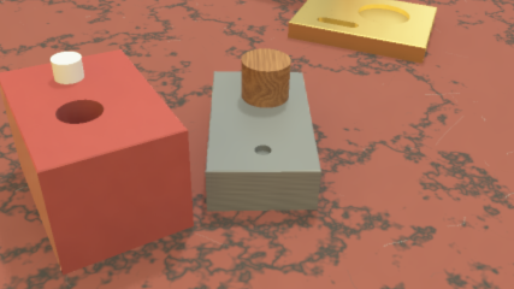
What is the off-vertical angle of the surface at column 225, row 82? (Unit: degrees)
90 deg
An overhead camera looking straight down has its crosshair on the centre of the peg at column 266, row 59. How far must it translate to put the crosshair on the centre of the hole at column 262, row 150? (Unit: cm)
4.6 cm
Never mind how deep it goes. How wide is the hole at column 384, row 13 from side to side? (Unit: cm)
3.8 cm
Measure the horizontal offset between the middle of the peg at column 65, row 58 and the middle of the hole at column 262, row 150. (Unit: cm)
8.1 cm
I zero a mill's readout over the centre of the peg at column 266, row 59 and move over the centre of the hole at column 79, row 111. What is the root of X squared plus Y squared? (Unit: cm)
9.3 cm
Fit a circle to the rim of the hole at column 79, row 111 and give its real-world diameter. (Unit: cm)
1.7 cm
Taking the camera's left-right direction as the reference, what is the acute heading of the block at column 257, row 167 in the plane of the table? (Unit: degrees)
89 deg
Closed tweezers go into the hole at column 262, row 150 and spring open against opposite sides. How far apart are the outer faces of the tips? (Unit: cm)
0.7 cm
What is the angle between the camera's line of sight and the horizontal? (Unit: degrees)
36 deg
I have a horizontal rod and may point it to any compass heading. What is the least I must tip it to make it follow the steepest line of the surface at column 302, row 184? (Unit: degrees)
90 deg
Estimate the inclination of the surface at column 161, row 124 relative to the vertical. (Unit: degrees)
90 deg
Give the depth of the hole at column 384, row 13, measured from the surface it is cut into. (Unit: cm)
0.4 cm
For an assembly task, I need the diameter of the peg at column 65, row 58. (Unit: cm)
1.1 cm
